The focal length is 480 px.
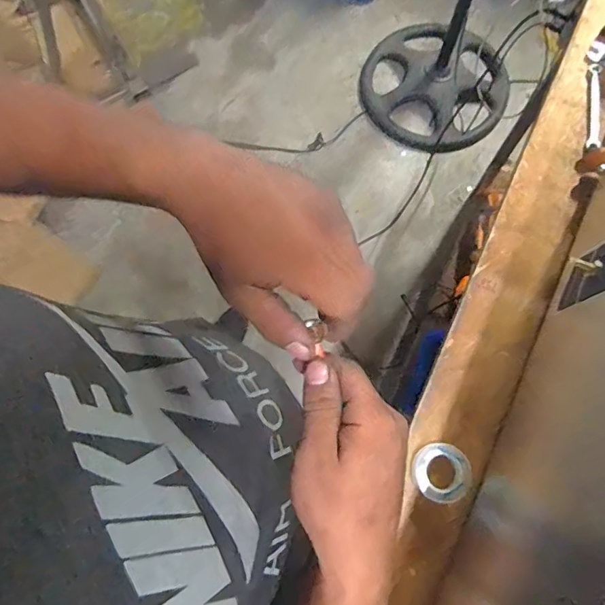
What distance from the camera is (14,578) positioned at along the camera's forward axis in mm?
175

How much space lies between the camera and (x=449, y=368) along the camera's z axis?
0.58 meters

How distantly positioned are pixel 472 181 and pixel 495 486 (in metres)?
1.16

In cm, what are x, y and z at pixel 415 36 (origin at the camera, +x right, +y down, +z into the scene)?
(39.2, -92.1, 165.7)

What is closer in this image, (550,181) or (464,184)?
(550,181)

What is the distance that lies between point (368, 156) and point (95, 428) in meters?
1.45

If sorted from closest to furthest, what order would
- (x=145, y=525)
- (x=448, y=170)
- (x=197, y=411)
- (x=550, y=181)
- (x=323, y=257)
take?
(x=145, y=525) < (x=323, y=257) < (x=197, y=411) < (x=550, y=181) < (x=448, y=170)

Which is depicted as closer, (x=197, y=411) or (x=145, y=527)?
(x=145, y=527)

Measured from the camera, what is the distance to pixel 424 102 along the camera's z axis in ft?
5.18

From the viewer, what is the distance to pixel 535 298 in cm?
59.4

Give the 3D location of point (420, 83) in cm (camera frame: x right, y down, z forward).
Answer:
(38.5, -71.3, 156.1)

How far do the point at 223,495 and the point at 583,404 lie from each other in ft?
1.76

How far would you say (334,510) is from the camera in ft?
0.87

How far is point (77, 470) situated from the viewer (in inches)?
8.17

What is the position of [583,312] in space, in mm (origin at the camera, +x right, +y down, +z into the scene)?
(376, 13, 640)

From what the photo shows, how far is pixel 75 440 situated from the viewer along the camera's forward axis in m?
0.21

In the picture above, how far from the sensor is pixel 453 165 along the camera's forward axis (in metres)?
1.52

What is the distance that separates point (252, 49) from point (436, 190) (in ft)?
2.80

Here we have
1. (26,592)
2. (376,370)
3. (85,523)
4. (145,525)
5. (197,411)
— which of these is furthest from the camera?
(376,370)

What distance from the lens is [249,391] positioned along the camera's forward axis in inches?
13.80

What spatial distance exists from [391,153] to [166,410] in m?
1.45

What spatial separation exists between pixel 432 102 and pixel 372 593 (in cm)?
158.7
